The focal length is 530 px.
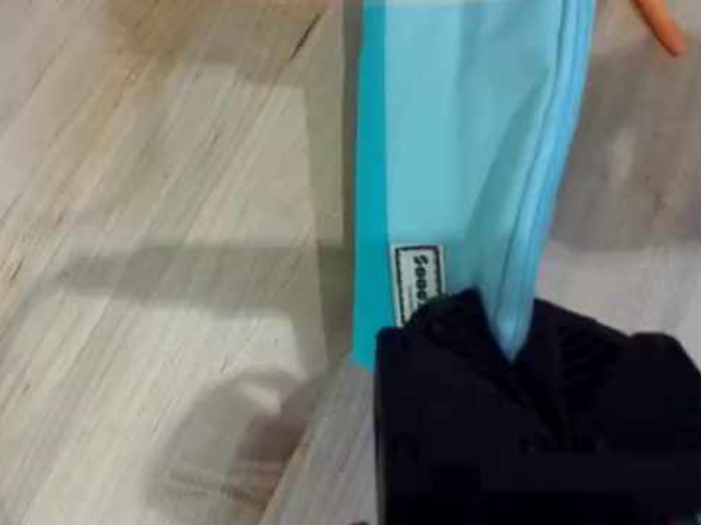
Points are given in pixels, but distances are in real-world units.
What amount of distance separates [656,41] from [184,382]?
0.32 meters

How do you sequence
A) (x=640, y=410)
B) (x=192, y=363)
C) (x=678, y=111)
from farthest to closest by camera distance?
(x=678, y=111) > (x=192, y=363) > (x=640, y=410)

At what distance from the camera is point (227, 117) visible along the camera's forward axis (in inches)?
10.24

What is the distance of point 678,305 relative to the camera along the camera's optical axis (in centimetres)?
28.7

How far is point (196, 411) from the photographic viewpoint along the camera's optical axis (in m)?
0.24

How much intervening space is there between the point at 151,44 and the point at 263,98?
58 millimetres

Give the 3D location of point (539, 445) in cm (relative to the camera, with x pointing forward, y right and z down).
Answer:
(12.3, 4.4, 4.3)

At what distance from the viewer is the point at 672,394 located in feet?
0.45

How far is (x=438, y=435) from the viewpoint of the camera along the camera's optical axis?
126 mm

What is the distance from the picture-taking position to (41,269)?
239mm

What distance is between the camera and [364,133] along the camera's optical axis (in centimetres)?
22.3

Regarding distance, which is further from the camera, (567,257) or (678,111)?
(678,111)

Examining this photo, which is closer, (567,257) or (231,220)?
(231,220)

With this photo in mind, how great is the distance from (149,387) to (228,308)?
4.9 centimetres

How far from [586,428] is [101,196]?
22.0cm

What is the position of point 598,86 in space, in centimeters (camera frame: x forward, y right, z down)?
(29.5, 13.9, -9.8)

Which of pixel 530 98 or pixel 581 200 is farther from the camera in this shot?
pixel 581 200

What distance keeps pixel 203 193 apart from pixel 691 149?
0.889ft

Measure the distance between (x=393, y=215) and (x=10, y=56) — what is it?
0.626 ft

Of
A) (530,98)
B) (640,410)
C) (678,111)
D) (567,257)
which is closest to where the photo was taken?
(640,410)

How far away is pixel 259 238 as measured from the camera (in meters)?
0.26

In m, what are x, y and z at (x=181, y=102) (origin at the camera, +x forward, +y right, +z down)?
(0.258, -0.080, -0.076)

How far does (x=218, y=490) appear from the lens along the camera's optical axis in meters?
0.24
